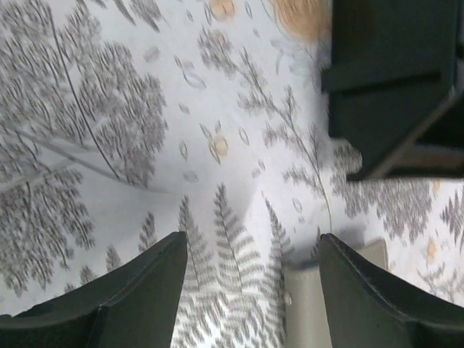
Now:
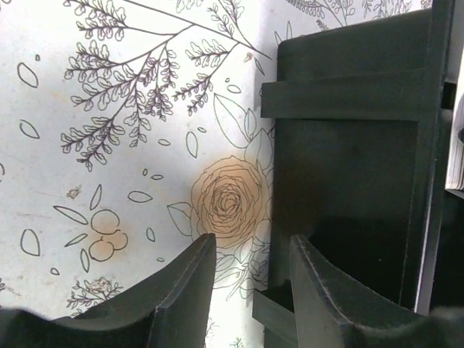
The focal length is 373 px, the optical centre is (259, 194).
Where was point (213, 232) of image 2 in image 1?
[291, 25]
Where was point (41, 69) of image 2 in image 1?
out of view
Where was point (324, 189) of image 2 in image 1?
out of view
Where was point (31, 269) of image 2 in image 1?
[176, 9]
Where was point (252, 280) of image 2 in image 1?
[321, 76]
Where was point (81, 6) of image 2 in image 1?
out of view
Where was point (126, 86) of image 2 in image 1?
out of view
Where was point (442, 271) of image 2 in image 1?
out of view
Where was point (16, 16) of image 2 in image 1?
out of view
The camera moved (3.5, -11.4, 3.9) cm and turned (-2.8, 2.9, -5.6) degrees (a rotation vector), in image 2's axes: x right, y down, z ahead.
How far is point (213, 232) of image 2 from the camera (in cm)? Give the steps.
Same point in image 1: (291, 25)
Lens distortion: small
Corrected for the turn = (291, 25) rotated by (2.8, -2.9, 5.6) degrees = (290, 6)
Disparity in y = 6 - 232 = -226 px
Pixels from centre = 6 - 194 = -188 px
Depth = (focal length * move down - pixels from centre * move ahead) / disparity = (373 * (-11.4) - (-188) * 3.9) / (-226) = (-4252.2 - (-733.2)) / (-226) = -3519 / (-226) = 15.6 cm
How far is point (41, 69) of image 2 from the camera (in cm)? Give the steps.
Same point in image 1: out of view, so can't triangulate
Depth ≈ 10.7 cm
